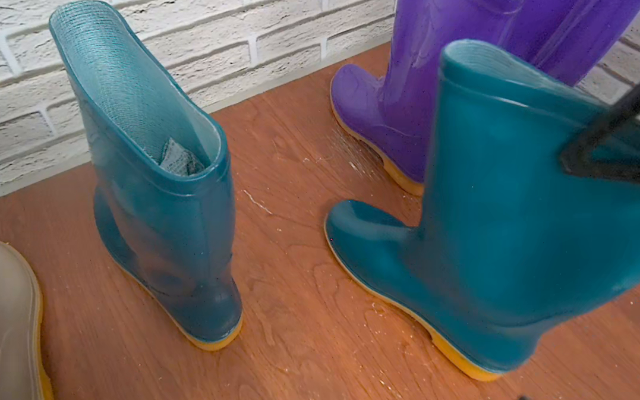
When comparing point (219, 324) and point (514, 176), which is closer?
point (514, 176)

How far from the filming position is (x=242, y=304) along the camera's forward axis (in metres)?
0.435

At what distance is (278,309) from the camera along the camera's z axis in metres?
0.433

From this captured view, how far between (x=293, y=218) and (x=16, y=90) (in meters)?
0.362

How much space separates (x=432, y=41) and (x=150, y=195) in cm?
30.2

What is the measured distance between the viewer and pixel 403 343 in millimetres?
417

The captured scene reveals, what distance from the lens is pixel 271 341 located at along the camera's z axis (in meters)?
0.414

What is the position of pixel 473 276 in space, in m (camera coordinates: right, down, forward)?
(0.117, 0.055, 0.310)

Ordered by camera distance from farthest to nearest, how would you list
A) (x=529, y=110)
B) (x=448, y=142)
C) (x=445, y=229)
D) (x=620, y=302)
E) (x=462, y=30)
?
(x=620, y=302), (x=462, y=30), (x=445, y=229), (x=448, y=142), (x=529, y=110)

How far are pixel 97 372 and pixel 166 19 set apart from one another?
39.9 centimetres

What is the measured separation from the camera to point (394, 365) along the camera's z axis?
40.5cm

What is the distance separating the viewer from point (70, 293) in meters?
0.435

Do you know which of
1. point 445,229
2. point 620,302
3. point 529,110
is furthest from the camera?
point 620,302

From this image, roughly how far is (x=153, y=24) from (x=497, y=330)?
20.25 inches

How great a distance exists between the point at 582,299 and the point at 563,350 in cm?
19.6

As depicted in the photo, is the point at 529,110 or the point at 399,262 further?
the point at 399,262

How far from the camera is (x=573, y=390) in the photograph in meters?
0.398

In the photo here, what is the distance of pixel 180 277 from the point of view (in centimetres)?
28.8

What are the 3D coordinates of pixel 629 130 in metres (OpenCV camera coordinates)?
(0.157, -0.033, 0.203)

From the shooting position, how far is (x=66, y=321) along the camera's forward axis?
0.418 m

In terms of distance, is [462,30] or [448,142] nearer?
[448,142]

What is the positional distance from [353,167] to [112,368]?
0.355 meters

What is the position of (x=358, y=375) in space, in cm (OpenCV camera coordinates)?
(3.7, 16.1, 39.8)
